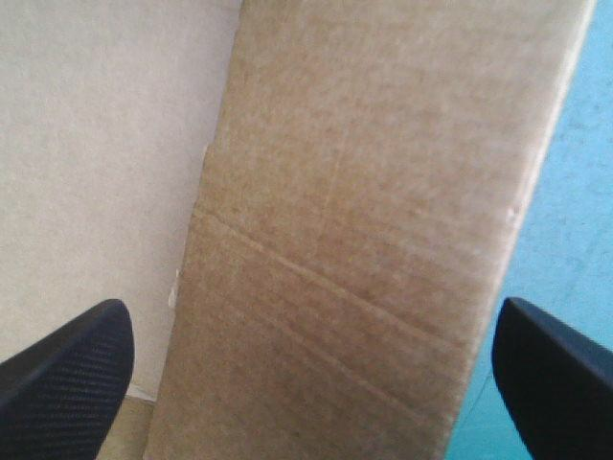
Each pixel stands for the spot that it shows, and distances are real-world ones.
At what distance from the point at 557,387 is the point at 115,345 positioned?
9.6cm

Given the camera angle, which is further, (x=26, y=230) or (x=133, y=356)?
(x=26, y=230)

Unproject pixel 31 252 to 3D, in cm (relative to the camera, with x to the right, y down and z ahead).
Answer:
(-11.7, 1.9, 20.4)

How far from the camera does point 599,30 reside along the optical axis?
0.629ft

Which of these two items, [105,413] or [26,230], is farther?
[26,230]

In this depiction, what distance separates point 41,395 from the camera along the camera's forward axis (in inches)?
3.33

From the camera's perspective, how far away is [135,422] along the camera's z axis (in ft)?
0.691

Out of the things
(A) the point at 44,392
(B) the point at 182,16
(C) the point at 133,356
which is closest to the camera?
(A) the point at 44,392

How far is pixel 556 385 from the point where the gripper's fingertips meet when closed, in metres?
0.056

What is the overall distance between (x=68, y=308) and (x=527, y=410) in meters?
0.182

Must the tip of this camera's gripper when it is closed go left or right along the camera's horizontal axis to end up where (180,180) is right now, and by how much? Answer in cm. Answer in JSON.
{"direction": "left", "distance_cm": 5.4}

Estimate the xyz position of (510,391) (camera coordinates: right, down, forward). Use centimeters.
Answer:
(4.9, 4.4, 11.3)

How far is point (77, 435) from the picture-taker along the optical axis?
97 millimetres

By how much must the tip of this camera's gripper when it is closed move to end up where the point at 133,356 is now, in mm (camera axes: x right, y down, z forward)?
(-46, 6, 1)

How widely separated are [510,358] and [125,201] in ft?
0.516

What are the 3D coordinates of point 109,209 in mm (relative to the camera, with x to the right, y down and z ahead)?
(-83, 1, 202)

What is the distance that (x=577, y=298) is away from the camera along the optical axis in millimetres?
204

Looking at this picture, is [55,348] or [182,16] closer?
[55,348]

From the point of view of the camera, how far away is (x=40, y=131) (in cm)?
19.9

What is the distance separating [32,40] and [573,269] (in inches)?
9.69

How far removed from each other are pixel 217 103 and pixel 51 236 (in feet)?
0.298

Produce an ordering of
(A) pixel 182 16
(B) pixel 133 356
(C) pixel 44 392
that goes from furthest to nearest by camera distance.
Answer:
(A) pixel 182 16 → (B) pixel 133 356 → (C) pixel 44 392

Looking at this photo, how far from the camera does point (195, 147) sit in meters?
0.199

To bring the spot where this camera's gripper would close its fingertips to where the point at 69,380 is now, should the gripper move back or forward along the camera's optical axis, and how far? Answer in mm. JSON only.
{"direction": "back", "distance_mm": 29}

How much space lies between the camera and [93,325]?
0.103 meters

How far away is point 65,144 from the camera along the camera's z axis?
19.9cm

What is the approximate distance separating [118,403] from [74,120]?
12.9 cm
